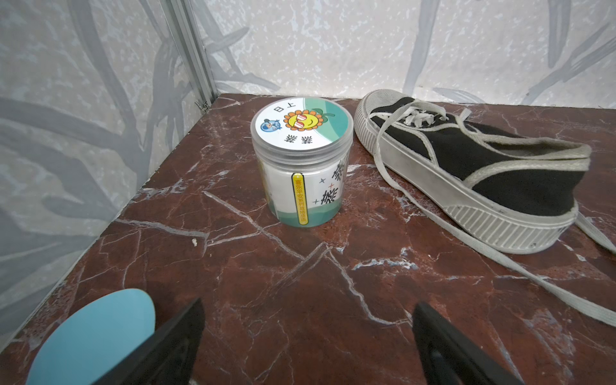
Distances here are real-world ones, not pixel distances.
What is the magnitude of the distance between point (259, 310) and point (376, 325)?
88 mm

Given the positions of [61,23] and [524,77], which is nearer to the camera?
[61,23]

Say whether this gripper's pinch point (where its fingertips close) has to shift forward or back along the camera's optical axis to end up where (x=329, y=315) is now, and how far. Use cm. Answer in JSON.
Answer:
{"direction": "forward", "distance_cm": 7.0}

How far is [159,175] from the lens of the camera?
26.9 cm

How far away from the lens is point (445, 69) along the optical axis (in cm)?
37.1

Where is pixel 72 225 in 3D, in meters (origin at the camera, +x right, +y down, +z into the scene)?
(-0.264, 0.035, 0.244)

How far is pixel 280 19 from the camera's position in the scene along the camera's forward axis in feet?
1.172

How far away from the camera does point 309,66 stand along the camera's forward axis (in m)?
0.399

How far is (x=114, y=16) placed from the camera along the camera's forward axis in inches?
10.80

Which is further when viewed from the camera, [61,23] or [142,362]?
[61,23]

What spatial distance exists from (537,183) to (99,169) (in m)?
0.443

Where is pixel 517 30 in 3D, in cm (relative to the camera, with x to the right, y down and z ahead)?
(31.7, -22.6, 32.5)

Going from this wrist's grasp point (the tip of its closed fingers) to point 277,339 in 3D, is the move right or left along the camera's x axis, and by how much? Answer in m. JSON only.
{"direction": "left", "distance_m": 0.020}

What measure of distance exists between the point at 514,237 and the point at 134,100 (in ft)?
1.513

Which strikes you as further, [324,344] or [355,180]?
[355,180]

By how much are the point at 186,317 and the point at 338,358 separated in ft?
0.361

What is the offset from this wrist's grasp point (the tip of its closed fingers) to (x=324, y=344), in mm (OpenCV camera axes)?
(13, 49, 58)

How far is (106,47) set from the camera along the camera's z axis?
0.881 ft

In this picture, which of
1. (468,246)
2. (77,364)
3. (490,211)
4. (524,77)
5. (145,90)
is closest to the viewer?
(77,364)

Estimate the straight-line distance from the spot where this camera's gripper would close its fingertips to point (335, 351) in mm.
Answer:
78

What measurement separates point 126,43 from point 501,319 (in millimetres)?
492

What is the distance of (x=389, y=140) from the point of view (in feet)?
0.796

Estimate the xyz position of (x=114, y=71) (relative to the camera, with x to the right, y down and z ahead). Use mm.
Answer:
(-249, -145, 279)

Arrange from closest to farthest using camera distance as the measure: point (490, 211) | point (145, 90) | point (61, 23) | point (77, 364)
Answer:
point (77, 364) < point (490, 211) < point (61, 23) < point (145, 90)

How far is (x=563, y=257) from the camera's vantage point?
0.190m

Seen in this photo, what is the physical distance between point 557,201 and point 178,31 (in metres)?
0.517

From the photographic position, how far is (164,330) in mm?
76
